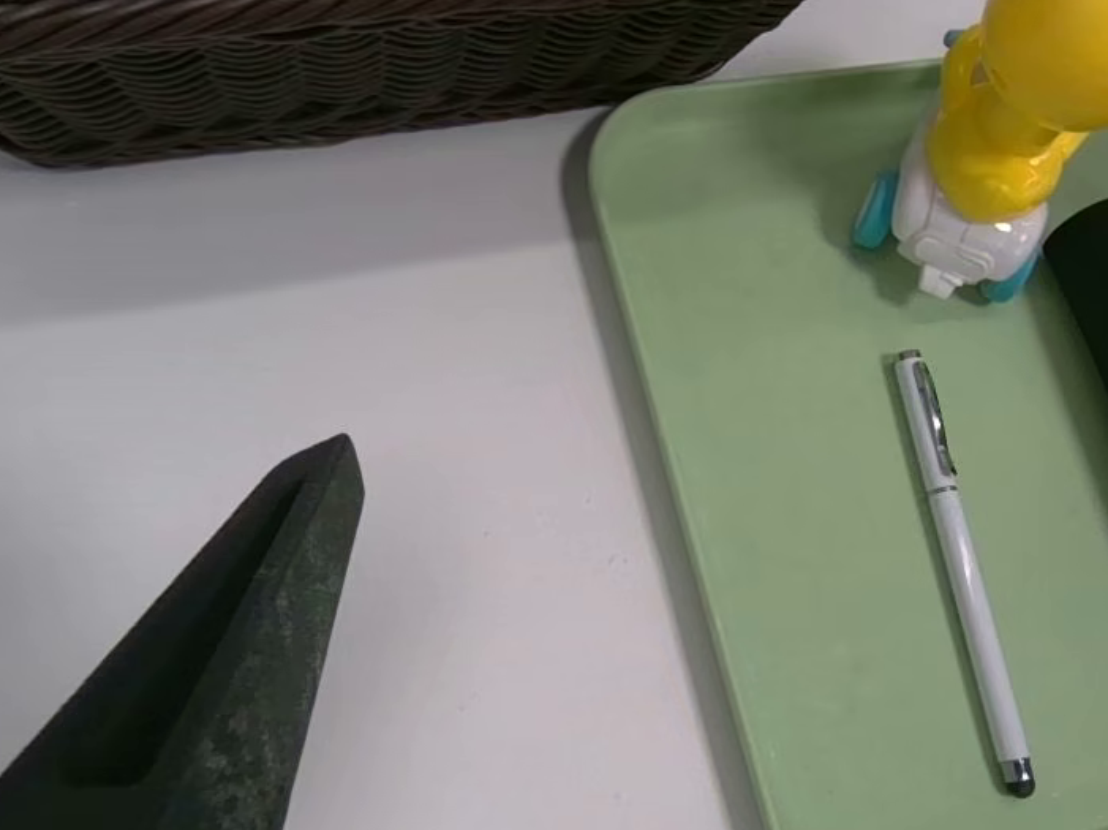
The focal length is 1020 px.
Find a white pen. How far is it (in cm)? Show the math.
Position in the image: (915, 383)
Edge pixels: (906, 352), (1021, 797)
Size in pixels = sqrt((1021 - 906)**2 + (797 - 352)**2) = 460 px
Actual size ~ 13.8 cm
Distance = focal length * actual size / size in pixels = 1020 * 13.8 / 460 = 30.6 cm
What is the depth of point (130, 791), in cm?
7.1
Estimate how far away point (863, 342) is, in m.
0.331
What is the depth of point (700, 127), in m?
0.344
